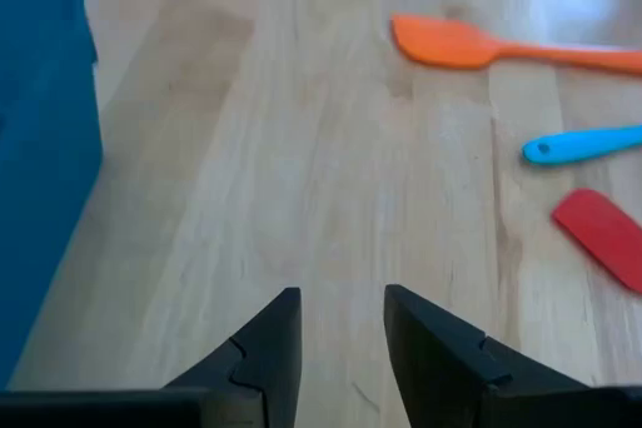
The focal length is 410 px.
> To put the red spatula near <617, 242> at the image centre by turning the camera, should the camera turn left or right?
right
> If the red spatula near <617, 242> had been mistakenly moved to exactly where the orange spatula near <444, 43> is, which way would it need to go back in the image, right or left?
right
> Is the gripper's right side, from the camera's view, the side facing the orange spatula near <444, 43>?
yes
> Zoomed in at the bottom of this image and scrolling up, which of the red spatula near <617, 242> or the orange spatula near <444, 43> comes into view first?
the red spatula
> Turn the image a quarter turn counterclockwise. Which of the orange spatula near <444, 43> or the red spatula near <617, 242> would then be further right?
the red spatula
